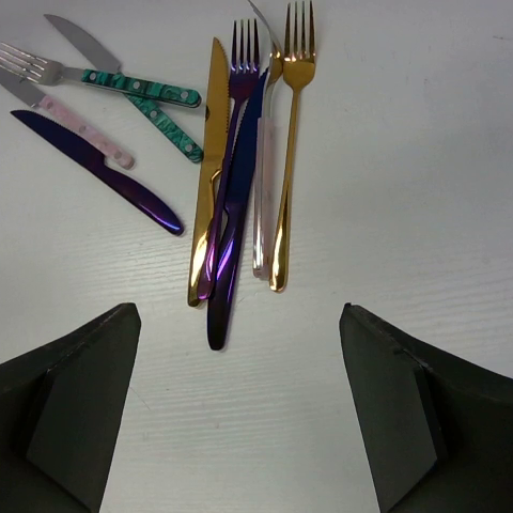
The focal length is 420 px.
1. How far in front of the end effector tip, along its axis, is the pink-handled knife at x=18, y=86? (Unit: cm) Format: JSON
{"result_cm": 28.8}
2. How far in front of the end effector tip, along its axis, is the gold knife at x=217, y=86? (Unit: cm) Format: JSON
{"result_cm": 23.0}
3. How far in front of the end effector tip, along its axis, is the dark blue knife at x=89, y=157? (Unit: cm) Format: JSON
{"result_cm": 20.4}
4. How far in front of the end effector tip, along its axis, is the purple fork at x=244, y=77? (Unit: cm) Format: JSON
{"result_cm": 22.9}
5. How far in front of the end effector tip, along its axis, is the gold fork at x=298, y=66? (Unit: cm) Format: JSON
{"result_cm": 22.6}
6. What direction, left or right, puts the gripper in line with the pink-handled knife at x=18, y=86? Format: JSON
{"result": "left"}
